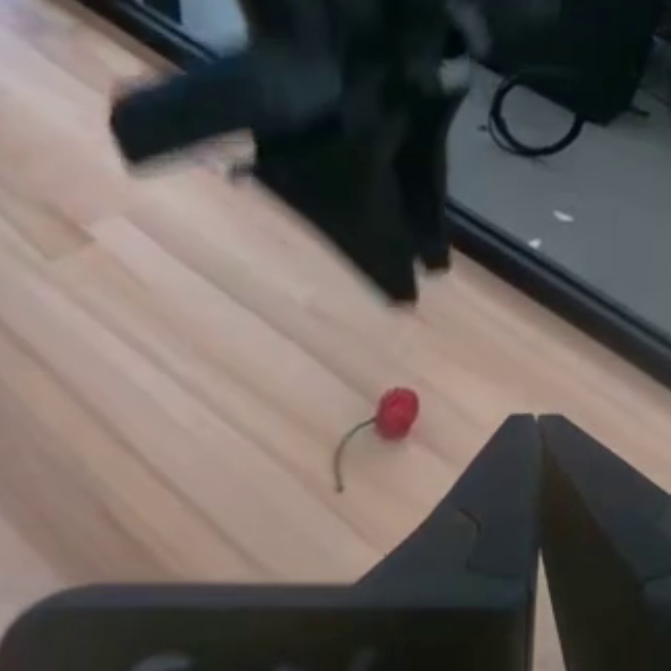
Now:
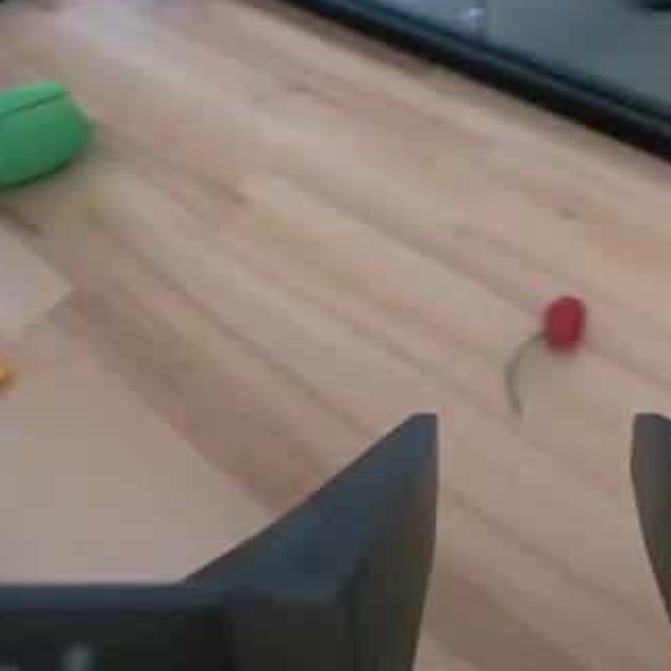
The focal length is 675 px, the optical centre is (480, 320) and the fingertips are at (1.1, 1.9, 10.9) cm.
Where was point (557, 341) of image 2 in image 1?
[387, 428]
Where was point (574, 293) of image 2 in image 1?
[408, 386]
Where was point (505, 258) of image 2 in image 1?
[349, 344]
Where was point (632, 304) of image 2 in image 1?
[458, 403]
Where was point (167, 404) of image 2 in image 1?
out of view
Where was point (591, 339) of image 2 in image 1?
[416, 429]
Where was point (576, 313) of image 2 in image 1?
[410, 405]
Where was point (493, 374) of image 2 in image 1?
[321, 452]
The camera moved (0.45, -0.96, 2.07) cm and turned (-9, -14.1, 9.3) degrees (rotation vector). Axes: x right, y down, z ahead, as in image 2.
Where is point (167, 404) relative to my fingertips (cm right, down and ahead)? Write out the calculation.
Same point in image 1: out of view, so can't triangulate
Depth ≈ 31.3 cm
Right of the camera = (x - centre x) · depth / focal length = (167 - 480) · 31.3 / 675 = -14.5 cm
Down from the camera = (y - centre y) · depth / focal length = (404 - 320) · 31.3 / 675 = 3.9 cm
From the fingertips = (right, down, depth) - fingertips = (-14.5, 3.9, 31.3) - (1.1, 1.9, 10.9) = (-15.6, 2.0, 20.4) cm
Between the fingers? no
